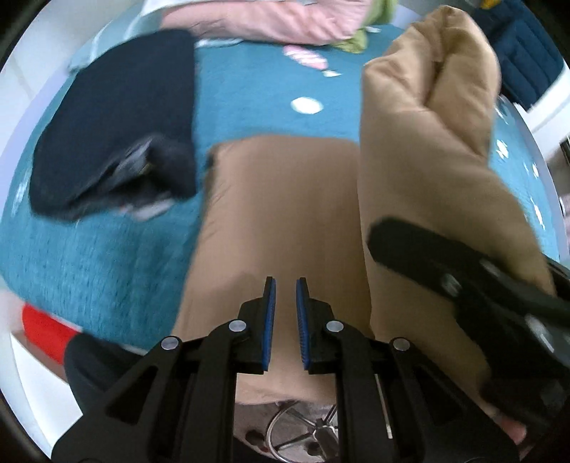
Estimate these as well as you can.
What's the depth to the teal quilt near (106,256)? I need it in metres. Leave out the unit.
0.177
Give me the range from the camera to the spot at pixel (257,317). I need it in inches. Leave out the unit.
3.1
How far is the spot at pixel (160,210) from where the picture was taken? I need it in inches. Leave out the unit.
8.1
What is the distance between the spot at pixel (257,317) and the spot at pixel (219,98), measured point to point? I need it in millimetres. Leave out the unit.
351
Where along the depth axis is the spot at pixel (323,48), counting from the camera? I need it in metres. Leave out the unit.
0.390
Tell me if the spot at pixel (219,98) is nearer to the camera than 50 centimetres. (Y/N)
Y.
